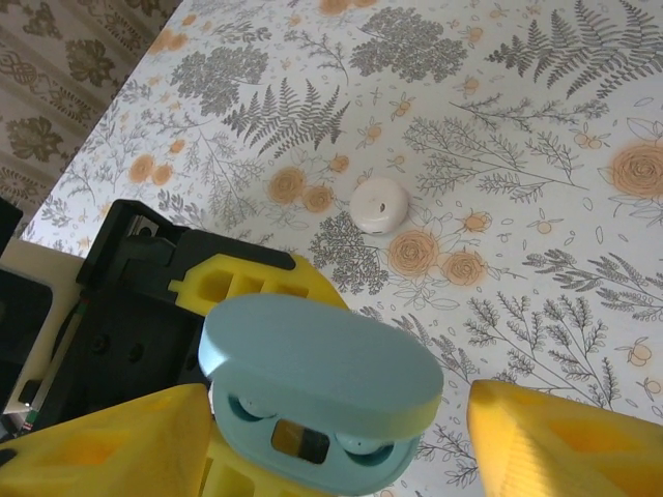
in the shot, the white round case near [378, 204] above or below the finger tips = above
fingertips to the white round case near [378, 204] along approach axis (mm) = 244
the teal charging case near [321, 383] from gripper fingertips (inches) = 0.6
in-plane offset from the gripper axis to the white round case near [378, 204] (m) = right 0.037 / down 0.036
